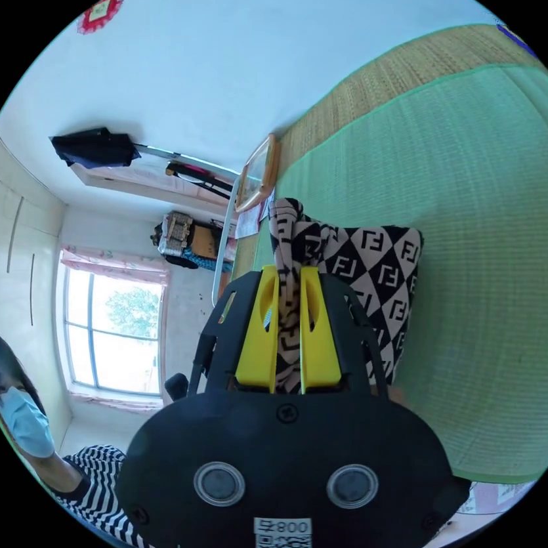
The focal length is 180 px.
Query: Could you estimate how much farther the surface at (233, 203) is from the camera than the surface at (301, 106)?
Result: 0.61 m.
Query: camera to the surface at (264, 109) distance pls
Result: 0.79 m.
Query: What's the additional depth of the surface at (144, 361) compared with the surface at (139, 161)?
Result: 2.18 m.
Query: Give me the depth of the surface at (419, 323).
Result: 0.26 m.
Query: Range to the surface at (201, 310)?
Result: 3.80 m.
